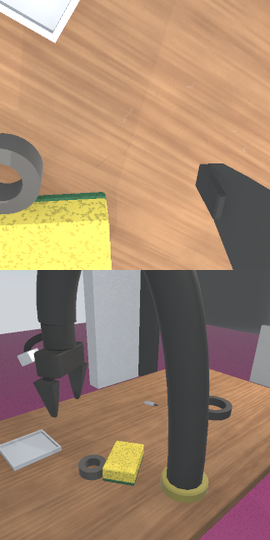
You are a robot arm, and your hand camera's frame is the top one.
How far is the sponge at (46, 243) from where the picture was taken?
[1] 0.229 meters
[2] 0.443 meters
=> 1
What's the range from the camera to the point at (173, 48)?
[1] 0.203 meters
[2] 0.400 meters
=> 1
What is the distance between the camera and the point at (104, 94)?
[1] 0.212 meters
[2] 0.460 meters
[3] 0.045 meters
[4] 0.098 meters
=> 1
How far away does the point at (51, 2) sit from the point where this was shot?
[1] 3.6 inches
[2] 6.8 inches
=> 2
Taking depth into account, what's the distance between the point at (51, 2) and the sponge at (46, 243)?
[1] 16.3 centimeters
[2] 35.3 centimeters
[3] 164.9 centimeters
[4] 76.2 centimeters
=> 1
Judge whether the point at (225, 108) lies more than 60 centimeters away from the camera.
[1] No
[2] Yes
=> 1
